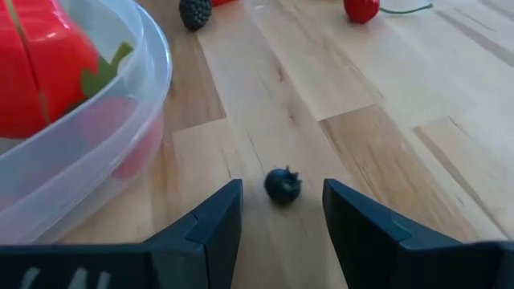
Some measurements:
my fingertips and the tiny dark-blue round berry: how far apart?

0.3 cm

